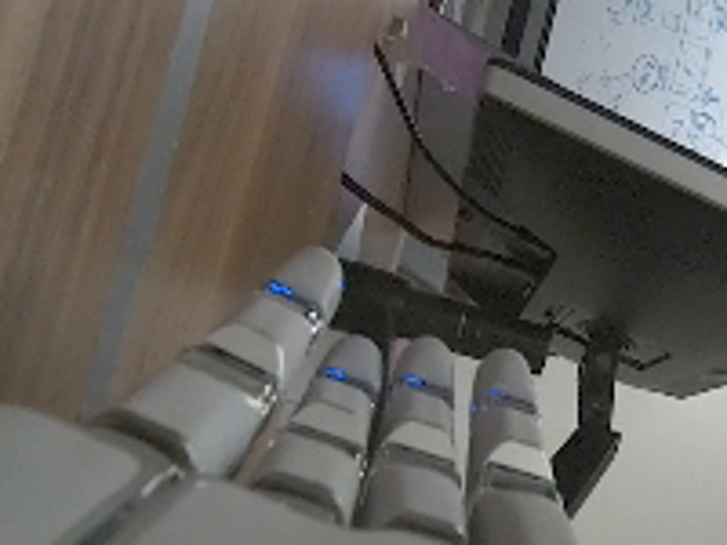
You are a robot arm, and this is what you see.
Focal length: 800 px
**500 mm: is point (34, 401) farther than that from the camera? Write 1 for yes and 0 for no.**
0

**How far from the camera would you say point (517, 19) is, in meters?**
approximately 2.065 m

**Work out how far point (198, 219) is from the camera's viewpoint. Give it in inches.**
approximately 12.6 in

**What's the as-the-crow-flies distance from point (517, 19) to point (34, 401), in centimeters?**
approximately 199.0 cm

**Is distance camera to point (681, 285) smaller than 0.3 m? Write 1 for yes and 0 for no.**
0

